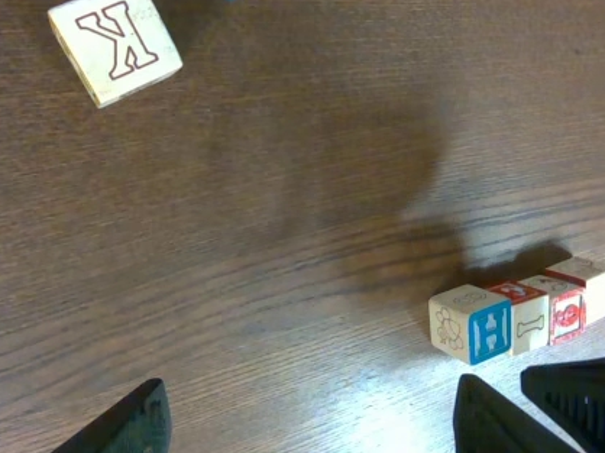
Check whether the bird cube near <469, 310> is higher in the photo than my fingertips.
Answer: Yes
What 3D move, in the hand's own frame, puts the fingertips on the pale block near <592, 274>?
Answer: 6.6 inches to the right, 2.8 inches down, 6.8 inches forward
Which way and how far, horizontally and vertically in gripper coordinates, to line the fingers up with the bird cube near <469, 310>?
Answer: 3.2 inches to the right, 2.7 inches down
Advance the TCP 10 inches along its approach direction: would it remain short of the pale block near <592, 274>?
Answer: No
